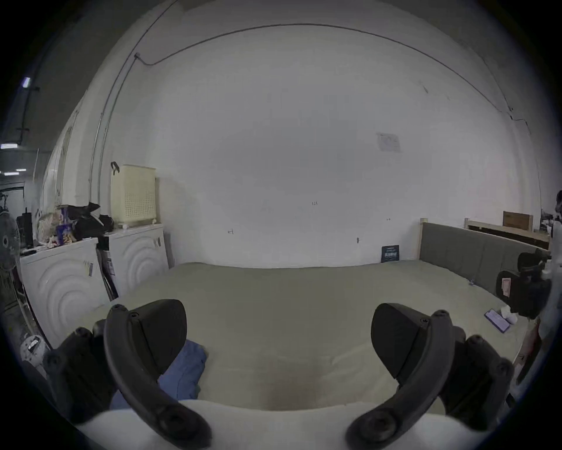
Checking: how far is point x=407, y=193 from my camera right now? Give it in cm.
Point x=407, y=193 sits 109.3 centimetres from the camera.
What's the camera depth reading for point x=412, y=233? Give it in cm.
In this image, the depth of point x=412, y=233 is roughly 112.2 centimetres.
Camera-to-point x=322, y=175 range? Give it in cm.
The scene depth at point x=322, y=175 is 113.9 centimetres.
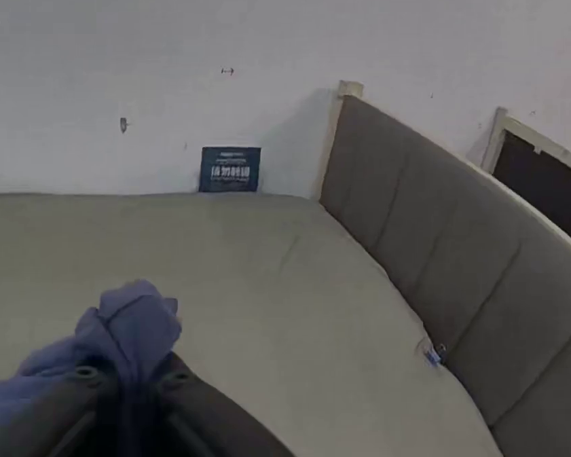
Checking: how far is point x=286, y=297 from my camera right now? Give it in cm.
Point x=286, y=297 sits 74.4 centimetres from the camera.
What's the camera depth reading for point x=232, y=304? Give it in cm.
In this image, the depth of point x=232, y=304 is roughly 70.0 centimetres.
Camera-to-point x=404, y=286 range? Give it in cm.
The scene depth at point x=404, y=286 is 78.4 centimetres.
